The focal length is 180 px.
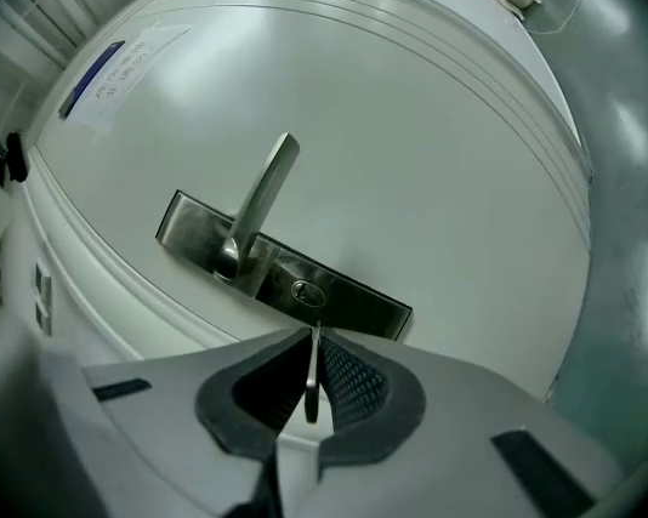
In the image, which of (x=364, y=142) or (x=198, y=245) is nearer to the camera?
(x=198, y=245)

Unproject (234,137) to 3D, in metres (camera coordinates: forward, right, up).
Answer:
(0.188, -0.113, 0.152)

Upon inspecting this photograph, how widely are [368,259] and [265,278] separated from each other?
0.12m

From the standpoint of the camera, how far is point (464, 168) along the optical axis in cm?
21.5

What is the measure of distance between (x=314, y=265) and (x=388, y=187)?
130 mm

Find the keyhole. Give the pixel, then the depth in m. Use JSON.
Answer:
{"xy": [308, 292], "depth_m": 0.195}

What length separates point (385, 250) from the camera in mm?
210

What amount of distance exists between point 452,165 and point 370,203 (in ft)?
0.48

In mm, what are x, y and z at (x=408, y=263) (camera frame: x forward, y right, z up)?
(213, 103, -7)

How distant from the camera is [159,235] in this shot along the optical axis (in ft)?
0.60

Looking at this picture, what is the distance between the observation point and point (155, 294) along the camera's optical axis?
18.8cm

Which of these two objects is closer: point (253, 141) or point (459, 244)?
point (253, 141)

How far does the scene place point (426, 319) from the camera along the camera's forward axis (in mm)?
219

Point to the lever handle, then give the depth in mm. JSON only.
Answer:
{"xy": [261, 198], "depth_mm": 133}

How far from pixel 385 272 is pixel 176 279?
0.841 feet

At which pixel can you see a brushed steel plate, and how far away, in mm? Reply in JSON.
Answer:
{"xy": [362, 302], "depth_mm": 201}

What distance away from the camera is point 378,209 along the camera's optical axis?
207mm

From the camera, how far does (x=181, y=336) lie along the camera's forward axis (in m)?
0.19

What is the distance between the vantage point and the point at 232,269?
0.447ft

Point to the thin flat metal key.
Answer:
(313,385)
